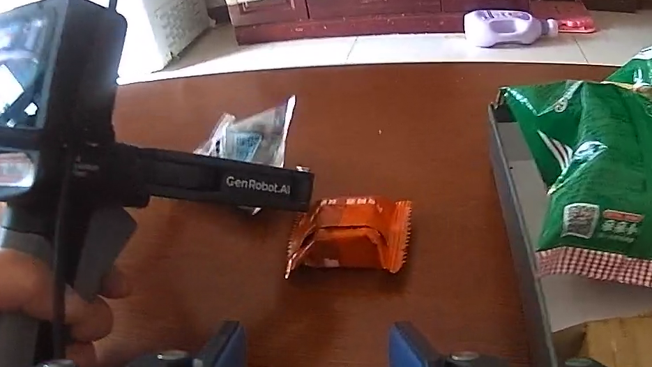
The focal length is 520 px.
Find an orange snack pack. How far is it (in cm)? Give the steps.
Position in the image: (360, 233)
Edges: (290, 238), (409, 232)
Span in pixels = √((409 − 290)² + (238 − 232)²) = 119 px
Physical span ≈ 6.6 cm
Distance from the camera = focal length × physical span / span in pixels = 520 × 6.6 / 119 = 28.8 cm
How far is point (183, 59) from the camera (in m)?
2.066
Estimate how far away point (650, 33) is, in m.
1.617
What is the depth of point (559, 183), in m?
0.208
